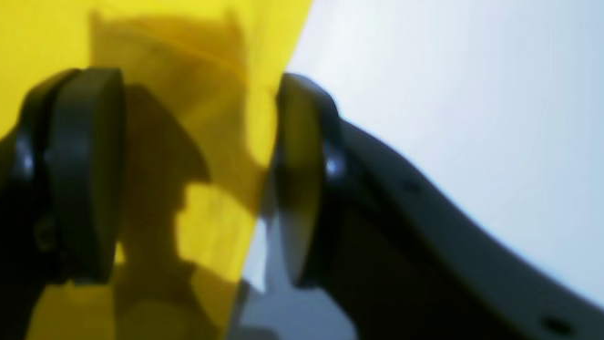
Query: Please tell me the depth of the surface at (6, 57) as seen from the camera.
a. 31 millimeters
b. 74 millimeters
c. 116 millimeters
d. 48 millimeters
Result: c
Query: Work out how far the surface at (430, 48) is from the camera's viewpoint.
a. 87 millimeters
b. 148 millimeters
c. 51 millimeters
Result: b
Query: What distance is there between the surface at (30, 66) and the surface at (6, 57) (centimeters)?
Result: 0.7 centimeters
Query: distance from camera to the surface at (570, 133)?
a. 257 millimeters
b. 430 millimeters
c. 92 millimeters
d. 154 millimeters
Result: d
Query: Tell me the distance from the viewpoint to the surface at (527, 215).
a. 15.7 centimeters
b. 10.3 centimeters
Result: a
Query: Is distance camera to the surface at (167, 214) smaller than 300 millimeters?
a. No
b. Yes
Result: b
